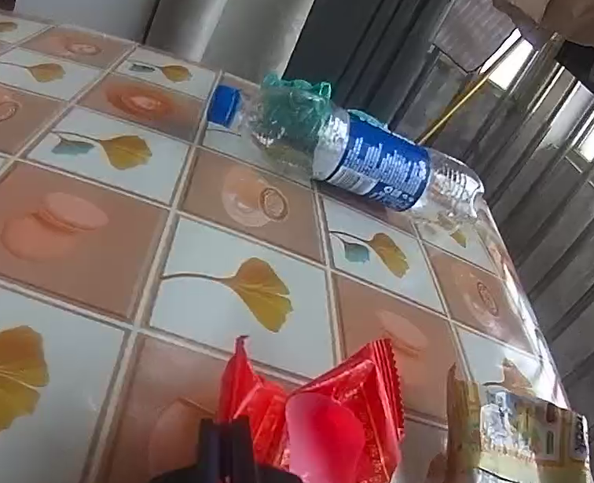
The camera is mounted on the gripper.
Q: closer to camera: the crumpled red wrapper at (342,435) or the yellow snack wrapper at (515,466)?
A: crumpled red wrapper
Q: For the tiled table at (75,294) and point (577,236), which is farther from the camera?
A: point (577,236)
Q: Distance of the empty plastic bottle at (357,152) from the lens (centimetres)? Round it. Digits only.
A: 35
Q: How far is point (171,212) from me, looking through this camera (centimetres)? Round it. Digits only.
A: 27
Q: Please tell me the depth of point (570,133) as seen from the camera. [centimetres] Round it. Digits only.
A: 130
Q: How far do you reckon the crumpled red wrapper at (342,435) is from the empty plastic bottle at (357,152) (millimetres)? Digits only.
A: 243
